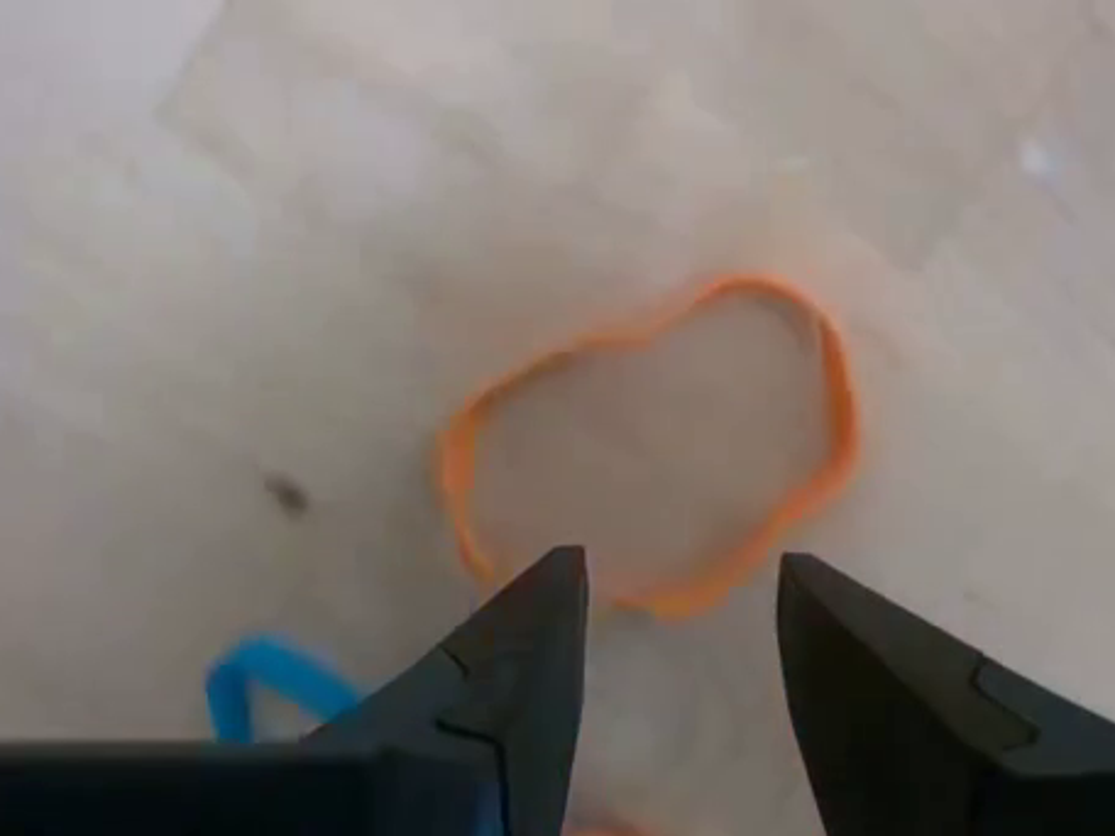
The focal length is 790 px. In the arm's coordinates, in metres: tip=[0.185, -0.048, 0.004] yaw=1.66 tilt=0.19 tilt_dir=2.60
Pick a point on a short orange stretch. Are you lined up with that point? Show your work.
Short orange stretch: pixel (678, 597)
Spot straight below the gripper: (674, 543)
Offset right in the picture ≈ 0.001 m
Offset up in the picture ≈ -0.009 m
Picture right, in the arm's axes = (cos(yaw), sin(yaw)) = (cos(1.66), sin(1.66)) = (-0.089, 0.996)
Picture up, in the arm's axes = (-sin(yaw), cos(yaw)) = (-0.996, -0.089)
Move = offset right × picture right + offset up × picture up = 0.001 × (-0.089, 0.996) + (-0.009) × (-0.996, -0.089) = (0.009, 0.002) m
Goal = tip + move = (0.185, -0.048) + (0.009, 0.002) = (0.194, -0.046) m
Length of the move = √(0.009² + 0.002²) = 0.009 m
Lined up (within 0.02 m)? 0.009 < 0.02, so yes
